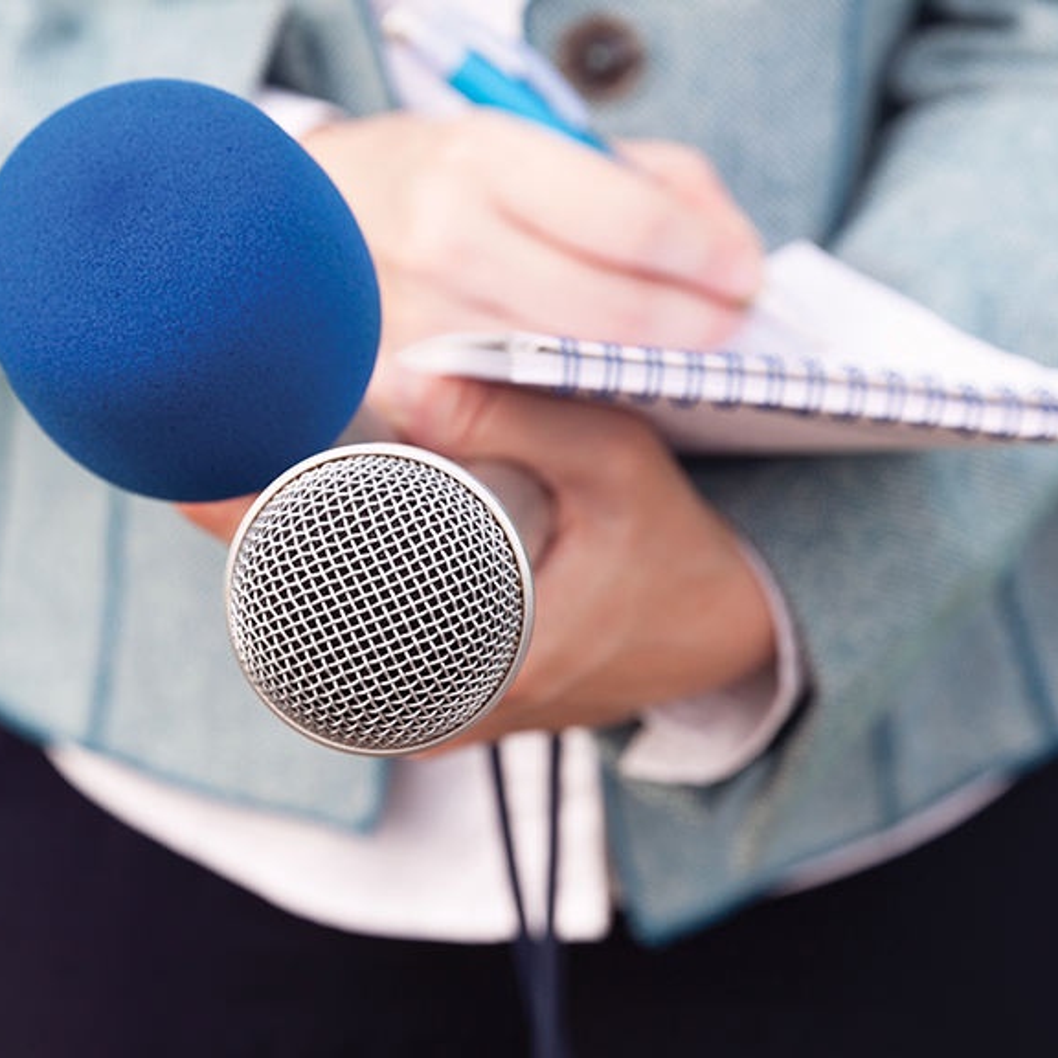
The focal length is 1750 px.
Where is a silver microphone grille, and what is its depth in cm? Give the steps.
Location: (377, 599)
Edge pixels: (322, 456), (438, 742)
Size in pixels = sqrt((438 - 322)^2 + (742 - 456)^2) = 309 px
True size: about 4.9 cm
Depth = focal length * true size / size in pixels = 1750 * 4.9 / 309 = 27.8 cm
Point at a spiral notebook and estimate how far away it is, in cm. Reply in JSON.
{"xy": [829, 379], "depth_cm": 35.5}
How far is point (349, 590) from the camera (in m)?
0.274
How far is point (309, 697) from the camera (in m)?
0.277
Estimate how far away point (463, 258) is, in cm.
40.9
